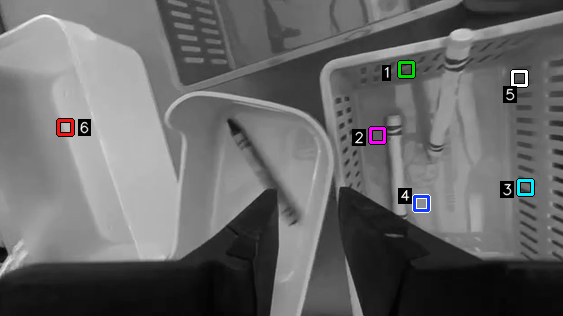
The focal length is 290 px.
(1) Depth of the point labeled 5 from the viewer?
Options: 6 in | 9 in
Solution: 6 in
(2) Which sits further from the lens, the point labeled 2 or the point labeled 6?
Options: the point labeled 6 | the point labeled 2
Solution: the point labeled 6
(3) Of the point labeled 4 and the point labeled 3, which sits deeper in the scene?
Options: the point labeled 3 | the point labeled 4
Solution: the point labeled 4
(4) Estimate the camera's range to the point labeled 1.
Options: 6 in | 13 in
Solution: 6 in
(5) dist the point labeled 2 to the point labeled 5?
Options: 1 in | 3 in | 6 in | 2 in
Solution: 3 in
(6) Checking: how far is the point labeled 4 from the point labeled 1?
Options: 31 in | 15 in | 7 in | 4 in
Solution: 4 in
